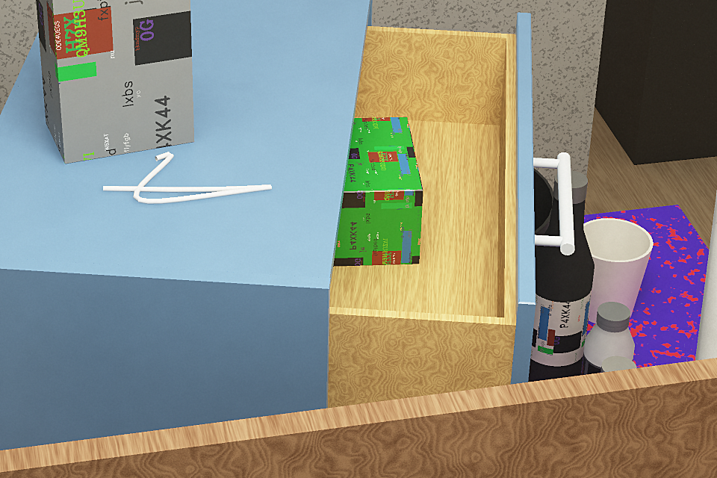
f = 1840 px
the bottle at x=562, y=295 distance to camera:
5.6 ft.
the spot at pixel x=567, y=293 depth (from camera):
5.6 ft.
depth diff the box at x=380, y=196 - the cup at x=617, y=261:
-1.2 ft.
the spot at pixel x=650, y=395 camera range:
3.9 ft.
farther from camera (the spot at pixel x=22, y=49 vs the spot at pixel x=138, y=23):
The spot at pixel x=22, y=49.
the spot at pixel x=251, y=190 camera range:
4.4 ft.
